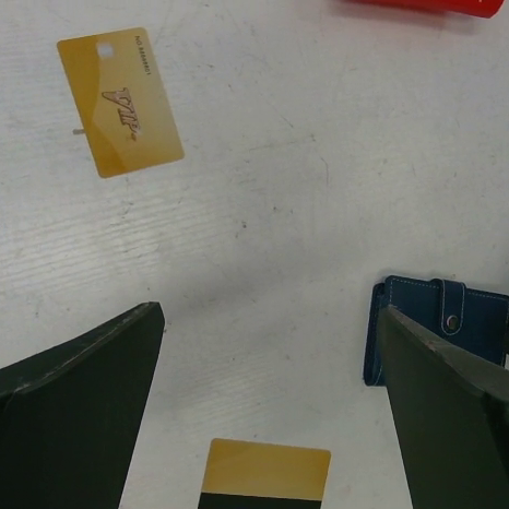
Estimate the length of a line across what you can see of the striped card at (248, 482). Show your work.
True span ≈ 8.4 cm
Edges: (203, 478), (323, 490)
Span in the image = sqrt((323 - 203)^2 + (490 - 478)^2) = 121 px
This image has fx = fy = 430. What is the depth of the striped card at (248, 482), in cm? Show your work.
Distance from the camera = focal length * true span / span in the image = 430 * 8.4 / 121 = 29.9 cm
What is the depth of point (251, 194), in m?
0.285
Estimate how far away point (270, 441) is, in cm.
28.9
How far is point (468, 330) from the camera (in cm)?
30.8
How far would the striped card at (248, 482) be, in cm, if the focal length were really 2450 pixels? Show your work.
Distance from the camera = focal length * true span / span in the image = 2450 * 8.4 / 121 = 170.1 cm
